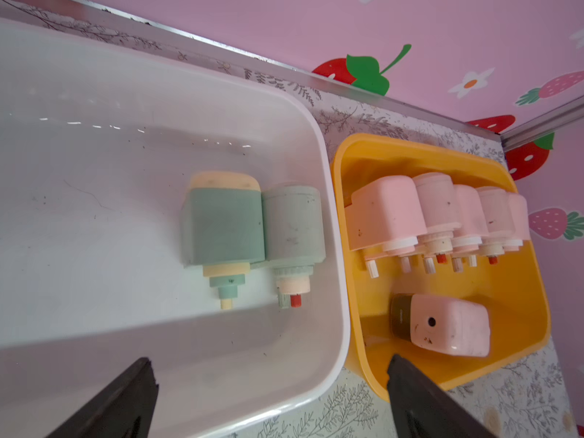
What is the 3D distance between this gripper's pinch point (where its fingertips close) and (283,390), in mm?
112

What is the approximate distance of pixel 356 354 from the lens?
20.7 centimetres

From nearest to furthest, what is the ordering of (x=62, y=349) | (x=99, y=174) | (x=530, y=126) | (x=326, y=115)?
(x=62, y=349) < (x=99, y=174) < (x=326, y=115) < (x=530, y=126)

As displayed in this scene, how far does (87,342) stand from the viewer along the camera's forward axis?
6.97 inches

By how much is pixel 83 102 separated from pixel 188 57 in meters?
0.13

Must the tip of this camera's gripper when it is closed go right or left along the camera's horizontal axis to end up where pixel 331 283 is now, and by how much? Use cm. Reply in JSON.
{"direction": "right", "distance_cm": 4.1}

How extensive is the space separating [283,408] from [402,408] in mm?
107

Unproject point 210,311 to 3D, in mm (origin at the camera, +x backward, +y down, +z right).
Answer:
(-222, 81, -77)

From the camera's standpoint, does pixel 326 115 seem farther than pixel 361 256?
Yes

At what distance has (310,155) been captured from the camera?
0.25 metres

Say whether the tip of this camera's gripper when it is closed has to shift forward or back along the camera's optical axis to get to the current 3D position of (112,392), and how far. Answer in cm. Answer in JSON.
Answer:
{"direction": "back", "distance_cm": 2.4}

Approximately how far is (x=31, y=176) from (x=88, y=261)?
7.8 cm

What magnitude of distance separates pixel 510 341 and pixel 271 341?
1.043 feet

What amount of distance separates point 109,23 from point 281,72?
0.20m

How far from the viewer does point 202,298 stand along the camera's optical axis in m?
0.22

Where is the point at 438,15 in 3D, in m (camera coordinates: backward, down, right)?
(-0.327, -0.238, 0.181)

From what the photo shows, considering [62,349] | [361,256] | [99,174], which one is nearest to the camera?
[62,349]

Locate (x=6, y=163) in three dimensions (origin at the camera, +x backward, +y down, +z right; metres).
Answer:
(-0.179, -0.041, -0.225)

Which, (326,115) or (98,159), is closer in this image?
(98,159)

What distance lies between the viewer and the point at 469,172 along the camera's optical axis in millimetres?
387

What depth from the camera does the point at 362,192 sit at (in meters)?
0.28

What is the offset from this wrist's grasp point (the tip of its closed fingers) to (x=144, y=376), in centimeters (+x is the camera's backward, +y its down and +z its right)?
(1.2, -0.1, -4.6)

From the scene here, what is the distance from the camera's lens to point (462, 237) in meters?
0.30

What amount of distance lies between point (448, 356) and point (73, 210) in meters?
0.40

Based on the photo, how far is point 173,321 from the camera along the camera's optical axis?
207 mm

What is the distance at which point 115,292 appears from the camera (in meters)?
0.19

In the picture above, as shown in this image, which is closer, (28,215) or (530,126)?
(28,215)
